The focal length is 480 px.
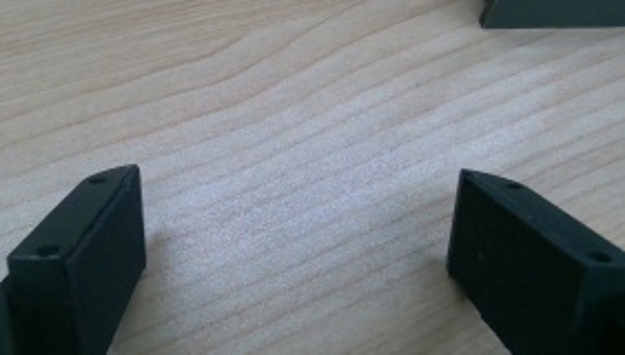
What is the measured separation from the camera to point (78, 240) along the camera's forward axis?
2.53 inches

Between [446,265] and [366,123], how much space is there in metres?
0.042

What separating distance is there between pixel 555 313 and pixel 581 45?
114mm

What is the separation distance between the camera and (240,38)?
0.142 meters

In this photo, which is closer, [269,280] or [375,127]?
[269,280]

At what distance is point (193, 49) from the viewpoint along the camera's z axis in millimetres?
138

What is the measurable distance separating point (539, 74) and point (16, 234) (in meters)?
0.149

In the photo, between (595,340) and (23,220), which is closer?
(595,340)

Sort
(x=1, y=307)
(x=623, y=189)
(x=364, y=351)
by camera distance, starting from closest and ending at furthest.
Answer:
(x=1, y=307)
(x=364, y=351)
(x=623, y=189)

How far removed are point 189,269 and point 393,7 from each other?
10.2 centimetres

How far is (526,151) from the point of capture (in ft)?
0.444

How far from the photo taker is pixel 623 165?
0.446 ft

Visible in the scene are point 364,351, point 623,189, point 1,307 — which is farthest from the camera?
point 623,189

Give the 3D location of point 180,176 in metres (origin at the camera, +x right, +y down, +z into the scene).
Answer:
(-0.034, 0.000, 0.119)

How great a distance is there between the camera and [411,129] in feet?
0.441

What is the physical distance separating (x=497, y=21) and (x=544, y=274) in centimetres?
10.3

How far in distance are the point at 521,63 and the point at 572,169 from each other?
0.117ft

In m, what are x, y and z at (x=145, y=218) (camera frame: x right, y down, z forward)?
(-0.041, 0.010, 0.114)

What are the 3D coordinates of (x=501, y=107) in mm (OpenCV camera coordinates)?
(52, -20, 141)

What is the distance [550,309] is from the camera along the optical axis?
0.071 metres

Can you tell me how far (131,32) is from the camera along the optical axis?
13.8cm

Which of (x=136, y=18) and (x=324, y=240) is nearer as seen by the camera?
(x=324, y=240)

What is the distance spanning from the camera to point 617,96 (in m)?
0.147
